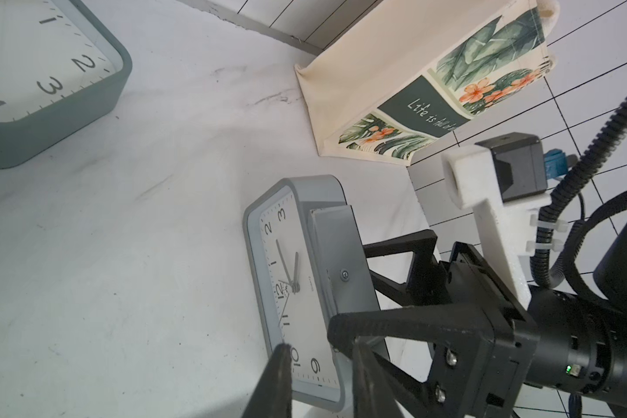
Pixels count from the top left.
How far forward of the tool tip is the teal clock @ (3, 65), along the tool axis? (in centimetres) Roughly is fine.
10
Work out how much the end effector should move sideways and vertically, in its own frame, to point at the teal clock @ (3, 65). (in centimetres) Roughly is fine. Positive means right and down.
[-16, -7]
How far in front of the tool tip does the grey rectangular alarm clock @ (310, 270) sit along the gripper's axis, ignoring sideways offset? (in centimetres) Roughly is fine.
9
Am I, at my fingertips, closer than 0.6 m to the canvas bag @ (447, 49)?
Yes.
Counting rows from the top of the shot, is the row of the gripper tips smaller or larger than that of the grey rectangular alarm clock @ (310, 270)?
Larger.
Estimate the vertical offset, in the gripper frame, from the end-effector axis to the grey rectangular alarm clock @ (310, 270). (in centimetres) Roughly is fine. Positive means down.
5
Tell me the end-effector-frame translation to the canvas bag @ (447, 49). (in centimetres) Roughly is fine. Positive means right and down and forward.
[14, -7, 27]
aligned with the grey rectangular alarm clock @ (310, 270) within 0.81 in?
No.
